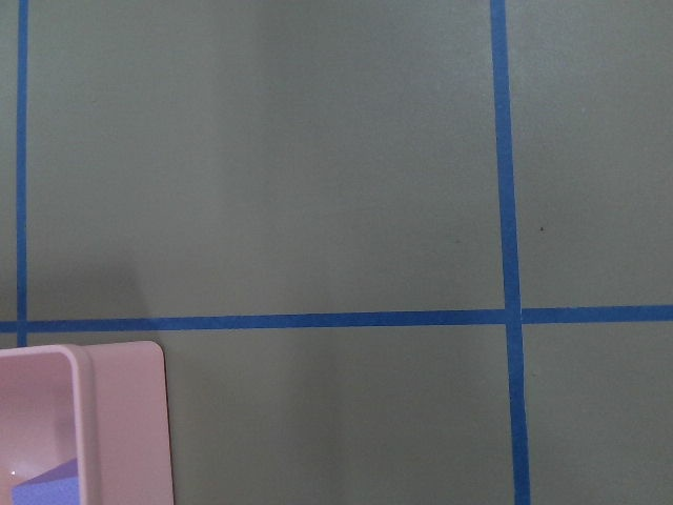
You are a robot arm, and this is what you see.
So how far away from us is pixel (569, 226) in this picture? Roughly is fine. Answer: 315 millimetres
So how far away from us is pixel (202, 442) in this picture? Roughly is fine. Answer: 360 millimetres
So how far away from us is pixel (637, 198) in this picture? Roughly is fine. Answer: 308 millimetres
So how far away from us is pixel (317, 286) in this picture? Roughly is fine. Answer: 349 millimetres
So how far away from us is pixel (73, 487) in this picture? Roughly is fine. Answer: 324 millimetres
